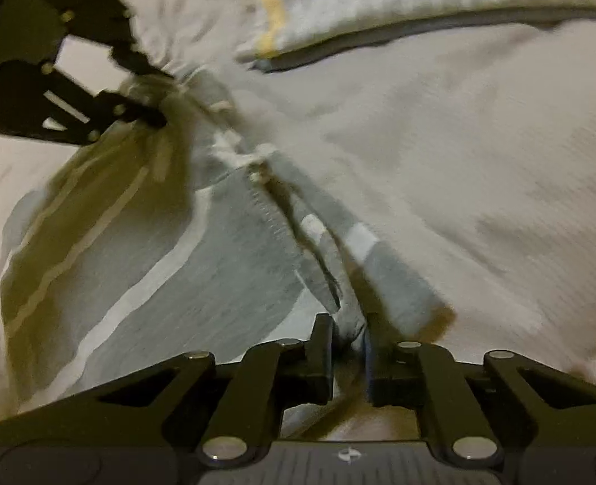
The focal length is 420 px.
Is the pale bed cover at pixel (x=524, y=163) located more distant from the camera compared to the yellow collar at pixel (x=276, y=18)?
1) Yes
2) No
2) No

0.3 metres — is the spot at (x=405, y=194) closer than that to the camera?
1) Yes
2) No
1) Yes

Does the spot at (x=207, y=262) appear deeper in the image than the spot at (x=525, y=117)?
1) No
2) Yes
2) Yes

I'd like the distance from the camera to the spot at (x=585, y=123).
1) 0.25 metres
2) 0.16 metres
2) 0.16 metres

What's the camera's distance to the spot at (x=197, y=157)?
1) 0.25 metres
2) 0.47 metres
1) 0.25 metres

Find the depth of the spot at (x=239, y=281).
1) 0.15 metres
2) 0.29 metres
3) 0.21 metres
3) 0.21 metres

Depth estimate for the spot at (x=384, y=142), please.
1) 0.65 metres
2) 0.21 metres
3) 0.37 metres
2) 0.21 metres

